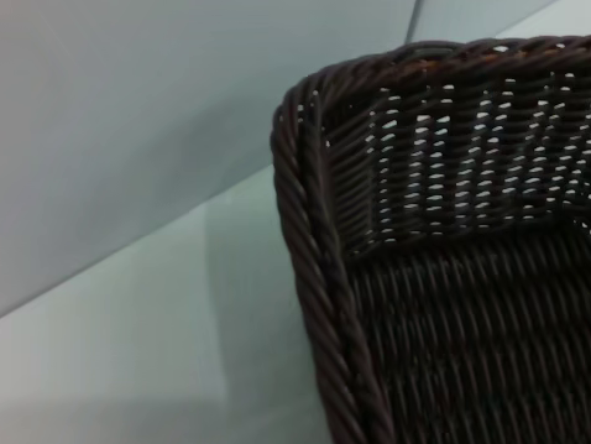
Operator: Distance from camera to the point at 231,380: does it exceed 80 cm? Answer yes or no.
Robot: no
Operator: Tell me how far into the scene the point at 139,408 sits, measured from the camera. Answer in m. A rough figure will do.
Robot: 0.35
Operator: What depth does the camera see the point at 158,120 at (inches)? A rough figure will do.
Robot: 12
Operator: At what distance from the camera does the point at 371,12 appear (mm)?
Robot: 355
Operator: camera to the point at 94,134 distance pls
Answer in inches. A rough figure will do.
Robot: 12
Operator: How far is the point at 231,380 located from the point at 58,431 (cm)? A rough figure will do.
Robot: 8
